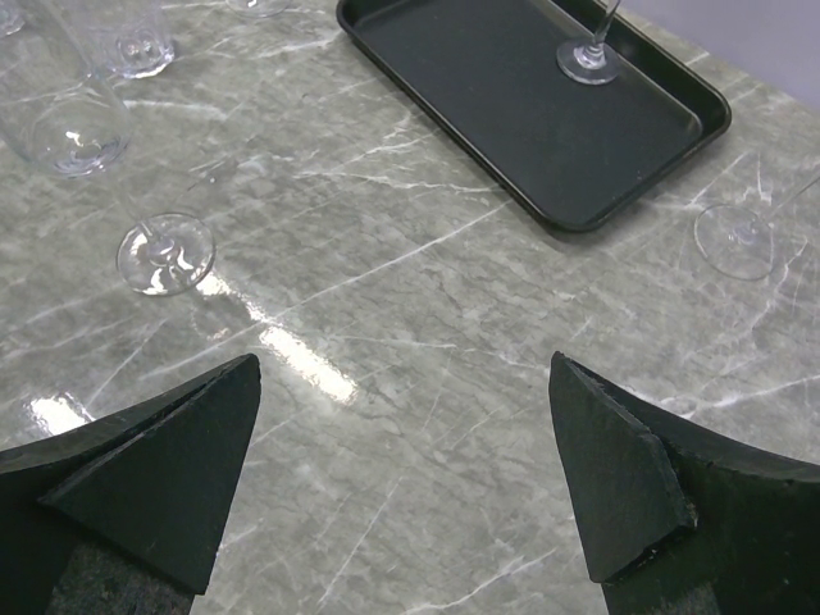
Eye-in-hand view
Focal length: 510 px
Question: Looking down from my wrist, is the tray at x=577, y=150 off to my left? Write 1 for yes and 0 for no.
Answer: 0

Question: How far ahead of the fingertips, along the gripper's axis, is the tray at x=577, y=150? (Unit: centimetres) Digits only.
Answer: 32.4

